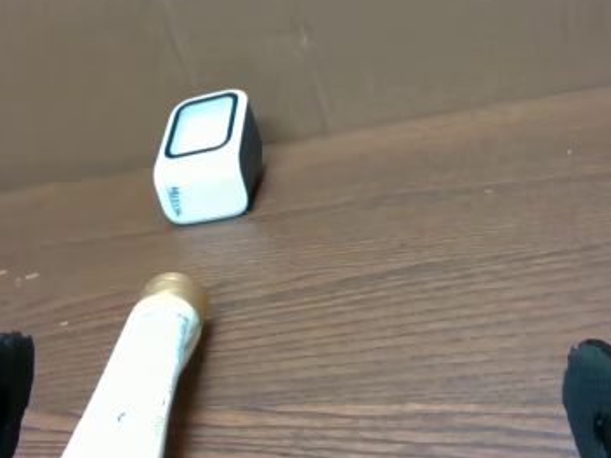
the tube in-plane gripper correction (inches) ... 3.7 to the left and 7.2 down
